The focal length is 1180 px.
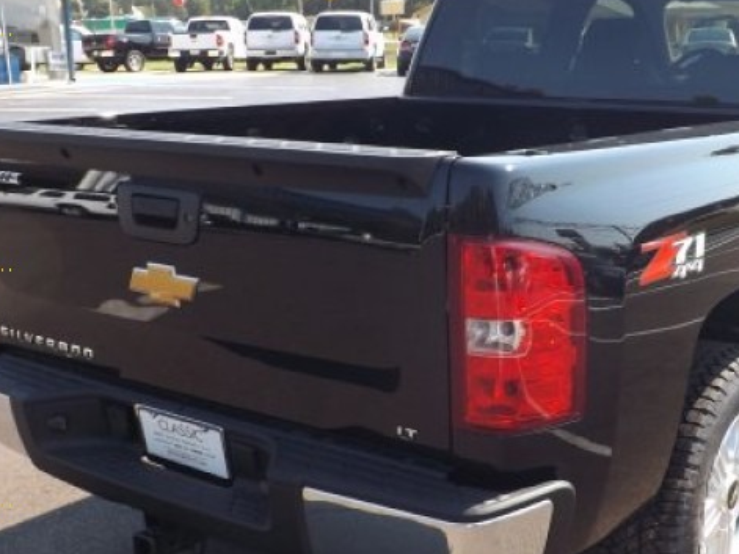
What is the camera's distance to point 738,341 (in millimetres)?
3476

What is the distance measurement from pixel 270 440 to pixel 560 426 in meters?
0.69

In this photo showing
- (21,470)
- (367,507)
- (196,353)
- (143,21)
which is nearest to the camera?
(367,507)

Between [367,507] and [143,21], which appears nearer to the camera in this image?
[367,507]

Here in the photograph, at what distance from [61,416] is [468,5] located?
2.42 metres

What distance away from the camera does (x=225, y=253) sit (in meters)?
2.84

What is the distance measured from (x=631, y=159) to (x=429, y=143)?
202cm

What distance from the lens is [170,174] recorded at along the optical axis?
291 centimetres

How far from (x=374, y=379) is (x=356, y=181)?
43cm

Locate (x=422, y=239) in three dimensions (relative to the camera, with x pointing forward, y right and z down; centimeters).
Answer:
(245, 11, -8)

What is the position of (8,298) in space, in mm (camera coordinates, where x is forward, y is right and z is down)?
(3511, -1032, 66)

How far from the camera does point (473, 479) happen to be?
2.51 metres

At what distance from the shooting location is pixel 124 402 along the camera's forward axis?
313 cm

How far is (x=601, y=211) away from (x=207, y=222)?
0.94 m

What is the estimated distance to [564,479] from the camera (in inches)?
100

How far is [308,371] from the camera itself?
273 cm

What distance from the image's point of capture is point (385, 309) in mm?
2543

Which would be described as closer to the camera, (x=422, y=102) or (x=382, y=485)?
(x=382, y=485)

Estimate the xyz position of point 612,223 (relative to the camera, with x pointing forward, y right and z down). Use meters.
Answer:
(2.59, 0.54, -0.12)

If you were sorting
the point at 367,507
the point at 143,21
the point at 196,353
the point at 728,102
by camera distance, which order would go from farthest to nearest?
the point at 143,21
the point at 728,102
the point at 196,353
the point at 367,507

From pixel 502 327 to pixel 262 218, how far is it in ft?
2.13

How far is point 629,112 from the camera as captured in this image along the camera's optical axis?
4.15 m

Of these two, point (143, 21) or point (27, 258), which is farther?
point (143, 21)
